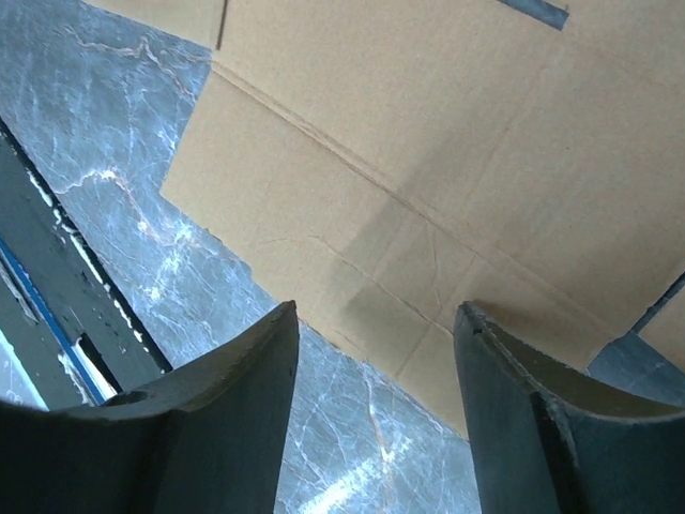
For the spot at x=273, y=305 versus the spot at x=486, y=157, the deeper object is the spot at x=273, y=305.
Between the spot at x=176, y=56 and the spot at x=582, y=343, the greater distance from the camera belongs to the spot at x=176, y=56.
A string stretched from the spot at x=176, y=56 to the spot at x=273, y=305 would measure 11.3 cm.
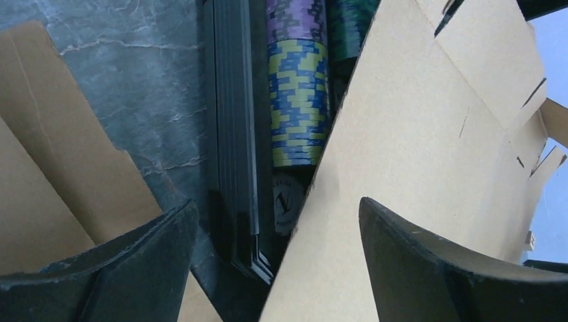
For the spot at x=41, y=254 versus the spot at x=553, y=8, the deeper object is the spot at x=553, y=8.
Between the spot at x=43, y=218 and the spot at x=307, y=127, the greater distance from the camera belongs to the spot at x=307, y=127.
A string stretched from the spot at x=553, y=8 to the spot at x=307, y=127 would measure 32.5 cm.
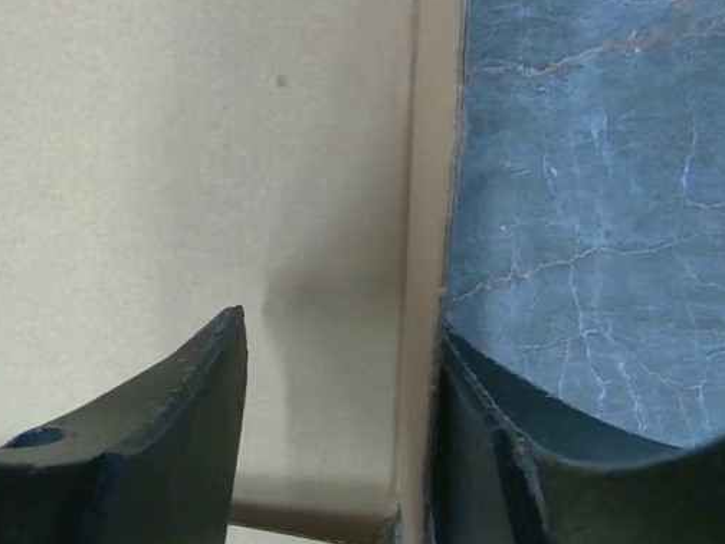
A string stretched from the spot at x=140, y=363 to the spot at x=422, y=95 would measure 11.6 cm.
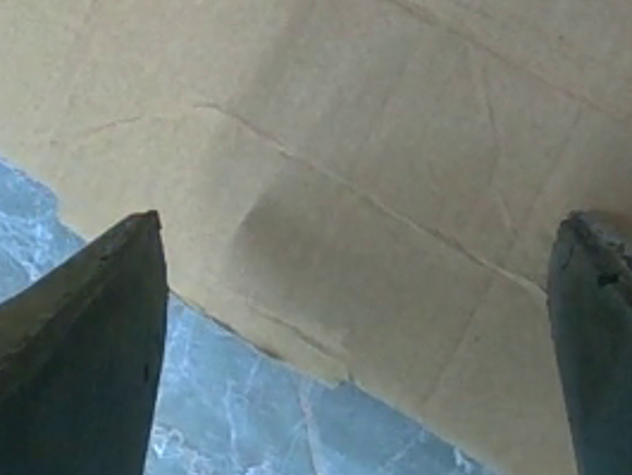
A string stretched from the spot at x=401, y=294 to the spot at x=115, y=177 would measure 5.5 cm.
